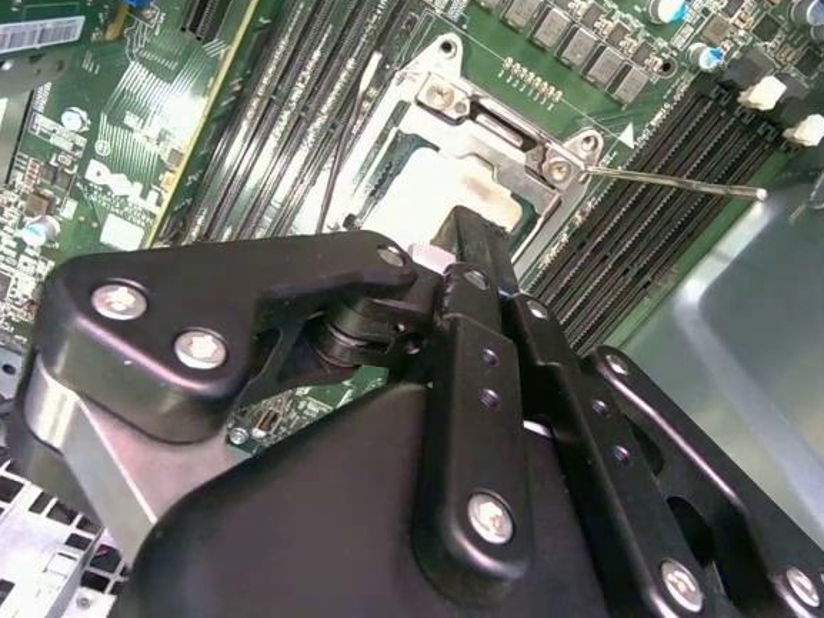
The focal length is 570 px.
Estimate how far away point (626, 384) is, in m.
0.113
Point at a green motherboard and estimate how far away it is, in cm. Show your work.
Position in the image: (272, 83)
Opposite edges: (17, 142), (816, 142)
Size in pixels = 816 - 17 = 799 px
Physical size ≈ 26.2 cm
Depth = focal length · physical size / size in pixels = 570 · 26.2 / 799 = 18.7 cm
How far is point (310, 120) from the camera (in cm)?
18.6
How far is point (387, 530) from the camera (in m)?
0.064
